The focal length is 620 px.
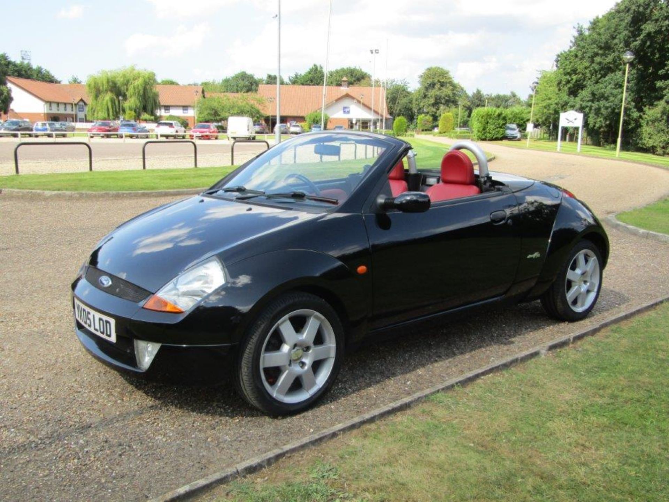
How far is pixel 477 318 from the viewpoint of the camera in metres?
5.57

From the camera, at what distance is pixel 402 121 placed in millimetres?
57719

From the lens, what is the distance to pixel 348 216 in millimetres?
3902

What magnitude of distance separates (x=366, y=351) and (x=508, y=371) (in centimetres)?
104

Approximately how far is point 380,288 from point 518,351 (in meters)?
1.46

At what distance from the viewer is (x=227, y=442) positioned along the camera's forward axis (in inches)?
128

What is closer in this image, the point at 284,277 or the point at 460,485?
the point at 460,485

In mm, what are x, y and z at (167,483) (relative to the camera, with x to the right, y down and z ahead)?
(-767, 1067, 2859)

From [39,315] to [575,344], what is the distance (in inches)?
173

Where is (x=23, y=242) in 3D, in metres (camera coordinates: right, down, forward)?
(-4.14, -0.11, 8.30)

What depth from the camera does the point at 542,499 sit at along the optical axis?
278cm

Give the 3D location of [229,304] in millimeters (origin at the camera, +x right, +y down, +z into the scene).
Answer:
(-546, 278, 3236)

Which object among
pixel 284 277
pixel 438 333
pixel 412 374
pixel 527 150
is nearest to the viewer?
pixel 284 277

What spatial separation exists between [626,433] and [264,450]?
1.95 meters

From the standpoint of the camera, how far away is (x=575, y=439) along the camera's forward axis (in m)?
3.30

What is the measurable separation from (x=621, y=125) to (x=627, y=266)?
3302 centimetres

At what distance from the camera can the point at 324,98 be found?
44.2 meters

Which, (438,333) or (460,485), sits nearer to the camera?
(460,485)

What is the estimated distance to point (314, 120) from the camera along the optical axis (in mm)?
75938

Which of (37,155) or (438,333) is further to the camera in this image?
(37,155)

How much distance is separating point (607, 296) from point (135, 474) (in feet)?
16.6

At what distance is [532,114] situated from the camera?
71.8 m

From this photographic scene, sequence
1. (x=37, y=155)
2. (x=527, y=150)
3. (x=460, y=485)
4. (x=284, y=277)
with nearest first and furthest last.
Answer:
(x=460, y=485) < (x=284, y=277) < (x=37, y=155) < (x=527, y=150)
